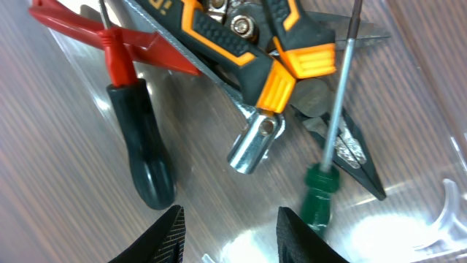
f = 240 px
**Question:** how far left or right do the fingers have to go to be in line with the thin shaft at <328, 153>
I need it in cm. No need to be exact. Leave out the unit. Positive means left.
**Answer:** -4

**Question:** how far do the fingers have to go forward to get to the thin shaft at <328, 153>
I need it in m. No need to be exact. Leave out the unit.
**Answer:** 0.02

